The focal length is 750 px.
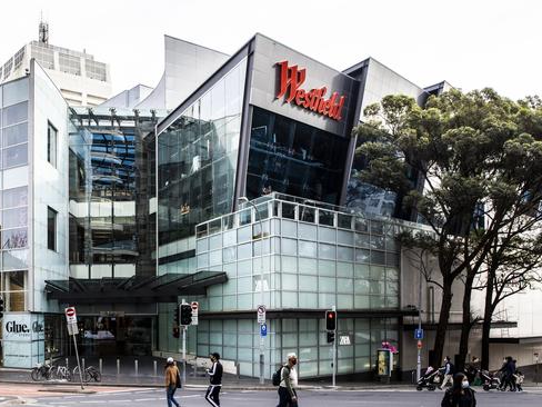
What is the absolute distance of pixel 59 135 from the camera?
56.2 metres

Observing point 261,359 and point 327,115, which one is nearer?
point 261,359

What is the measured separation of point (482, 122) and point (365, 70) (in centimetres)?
1266

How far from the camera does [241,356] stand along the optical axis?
42.8m

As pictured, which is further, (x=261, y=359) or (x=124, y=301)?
(x=124, y=301)

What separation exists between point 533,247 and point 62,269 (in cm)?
3352

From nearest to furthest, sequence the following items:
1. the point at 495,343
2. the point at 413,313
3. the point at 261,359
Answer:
the point at 261,359, the point at 413,313, the point at 495,343

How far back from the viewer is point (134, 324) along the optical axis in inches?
2449

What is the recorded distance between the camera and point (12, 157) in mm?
49793

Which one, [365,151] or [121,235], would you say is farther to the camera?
[121,235]

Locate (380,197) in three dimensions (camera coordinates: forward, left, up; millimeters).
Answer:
(52864, -7686, 430)

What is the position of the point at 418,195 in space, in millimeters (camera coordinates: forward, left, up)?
(41399, -8093, 458)

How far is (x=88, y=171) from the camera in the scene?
2450 inches

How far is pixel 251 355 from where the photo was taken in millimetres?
41679

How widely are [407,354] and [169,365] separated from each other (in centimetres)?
2942

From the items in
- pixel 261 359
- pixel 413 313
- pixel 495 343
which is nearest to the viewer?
pixel 261 359

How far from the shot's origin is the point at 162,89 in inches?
2944

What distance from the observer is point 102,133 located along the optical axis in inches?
2459

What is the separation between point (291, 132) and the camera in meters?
48.0

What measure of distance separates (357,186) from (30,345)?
23.9 m

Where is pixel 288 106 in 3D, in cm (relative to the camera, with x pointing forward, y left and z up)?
(4704, -108, 608)

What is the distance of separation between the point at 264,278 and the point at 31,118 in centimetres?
1985

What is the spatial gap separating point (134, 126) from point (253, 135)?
2039 cm
